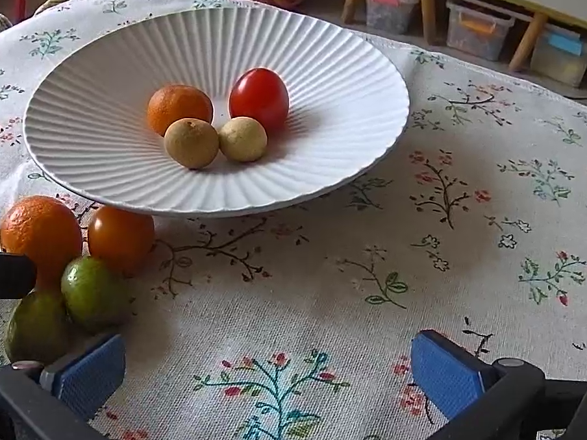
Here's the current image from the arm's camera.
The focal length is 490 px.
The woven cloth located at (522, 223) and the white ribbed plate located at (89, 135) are 23.9 cm apart.
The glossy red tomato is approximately 3.2 cm in width.
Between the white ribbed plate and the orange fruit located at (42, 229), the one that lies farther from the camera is the white ribbed plate.
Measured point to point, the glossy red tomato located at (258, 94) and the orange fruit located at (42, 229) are 13.3 cm apart.
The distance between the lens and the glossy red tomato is 25.4 cm.
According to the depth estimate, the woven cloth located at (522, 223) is 23.7 cm from the camera.
